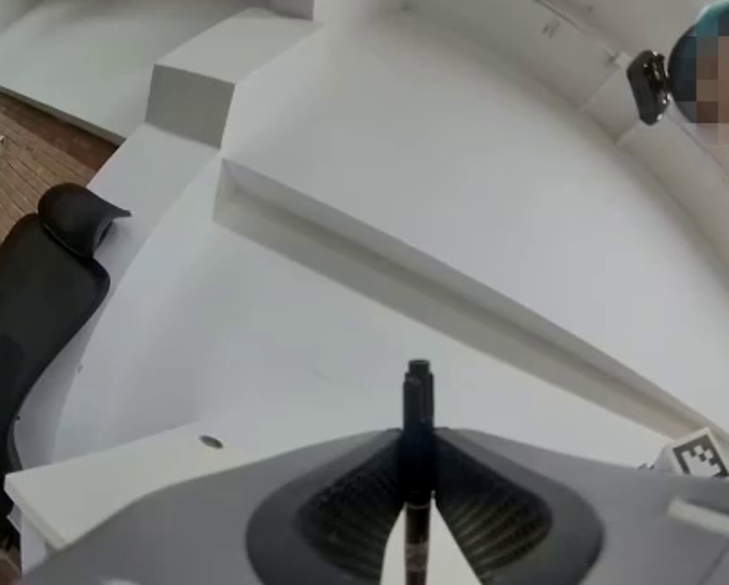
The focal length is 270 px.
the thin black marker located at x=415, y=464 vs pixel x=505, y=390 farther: pixel x=505, y=390
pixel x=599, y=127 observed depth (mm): 1252
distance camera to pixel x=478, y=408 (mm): 815
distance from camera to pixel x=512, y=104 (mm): 1136
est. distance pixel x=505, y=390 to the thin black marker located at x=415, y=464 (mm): 926
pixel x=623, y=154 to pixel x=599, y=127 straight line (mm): 242
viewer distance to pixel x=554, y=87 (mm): 1245
